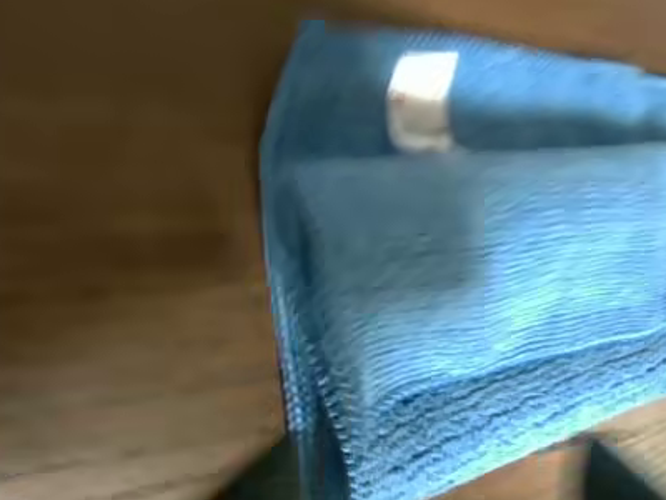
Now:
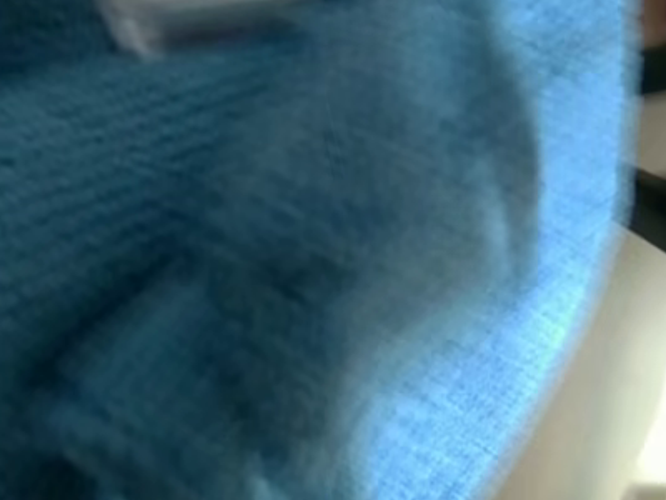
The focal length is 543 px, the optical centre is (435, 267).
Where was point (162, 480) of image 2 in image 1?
on the gripper
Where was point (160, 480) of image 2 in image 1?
on the gripper
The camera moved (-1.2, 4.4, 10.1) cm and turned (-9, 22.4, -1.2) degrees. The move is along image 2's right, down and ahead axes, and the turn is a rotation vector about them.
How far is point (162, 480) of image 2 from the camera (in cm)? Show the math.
Same point in image 1: it moves with the camera, so can't triangulate
Depth ~ 6.4 cm
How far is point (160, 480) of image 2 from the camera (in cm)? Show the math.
Same point in image 1: it moves with the camera, so can't triangulate
Depth ~ 6.4 cm
